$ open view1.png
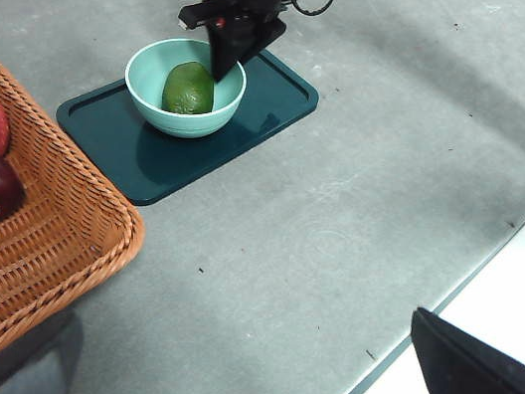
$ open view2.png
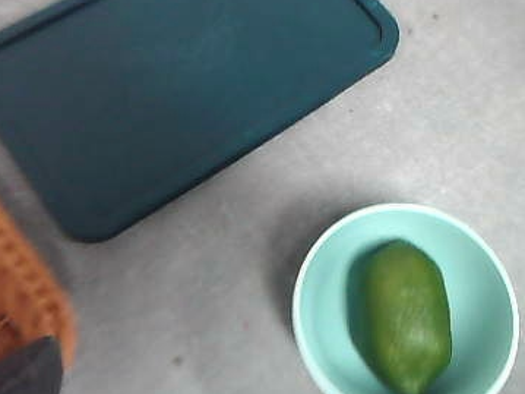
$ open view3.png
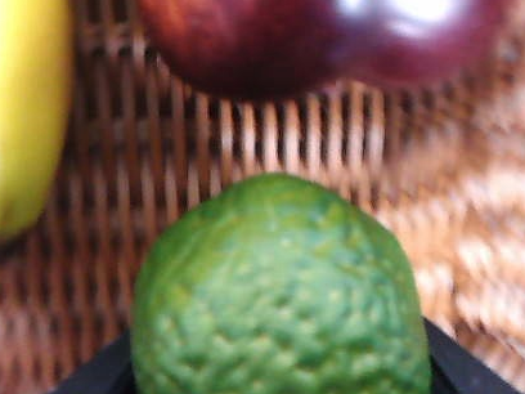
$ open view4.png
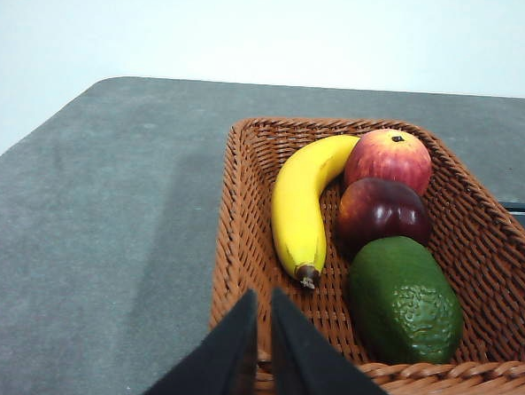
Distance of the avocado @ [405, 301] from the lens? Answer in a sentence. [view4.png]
The avocado @ [405, 301] has a depth from the camera of 20.6 cm.
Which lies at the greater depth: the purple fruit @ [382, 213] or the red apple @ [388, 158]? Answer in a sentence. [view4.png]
Between the purple fruit @ [382, 213] and the red apple @ [388, 158], the more distant from the lens is the red apple.
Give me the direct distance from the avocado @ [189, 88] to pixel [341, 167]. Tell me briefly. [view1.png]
The avocado @ [189, 88] and pixel [341, 167] are 18.0 cm apart.
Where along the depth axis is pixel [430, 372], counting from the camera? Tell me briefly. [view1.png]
Along the camera's viewing axis, pixel [430, 372] is 10.9 cm out.
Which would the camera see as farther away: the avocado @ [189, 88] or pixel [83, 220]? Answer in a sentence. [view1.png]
Of the avocado @ [189, 88] and pixel [83, 220], the one farther from the camera is the avocado @ [189, 88].
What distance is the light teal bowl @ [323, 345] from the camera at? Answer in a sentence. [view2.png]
Looking through the camera, the light teal bowl @ [323, 345] is about 37.7 cm away.
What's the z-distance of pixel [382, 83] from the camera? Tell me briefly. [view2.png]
The picture puts pixel [382, 83] at a depth of 45.8 cm.
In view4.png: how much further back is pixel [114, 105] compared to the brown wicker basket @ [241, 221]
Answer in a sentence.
The depth gap between the brown wicker basket @ [241, 221] and the farther pixel [114, 105] is 33.8 cm.
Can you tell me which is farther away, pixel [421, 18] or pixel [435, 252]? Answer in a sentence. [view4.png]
Checking pixel [421, 18] against pixel [435, 252], the farther from the camera turns out to be pixel [421, 18].
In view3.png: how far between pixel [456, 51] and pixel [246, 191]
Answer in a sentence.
A straight line from pixel [456, 51] to pixel [246, 191] would be 3.9 cm long.
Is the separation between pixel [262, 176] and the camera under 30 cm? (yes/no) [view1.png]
no
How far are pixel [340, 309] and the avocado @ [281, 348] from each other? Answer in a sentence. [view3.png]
The direct distance between pixel [340, 309] and the avocado @ [281, 348] works out to 0.9 cm.
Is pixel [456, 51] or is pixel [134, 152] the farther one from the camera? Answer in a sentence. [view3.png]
Of pixel [456, 51] and pixel [134, 152], the camera is farther from pixel [134, 152].
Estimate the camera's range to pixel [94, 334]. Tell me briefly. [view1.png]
Pixel [94, 334] is at a depth of 34.9 cm.
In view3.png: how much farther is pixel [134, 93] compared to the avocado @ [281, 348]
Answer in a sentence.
Behind the avocado @ [281, 348], at a greater camera distance, sits pixel [134, 93], by 6.5 cm.
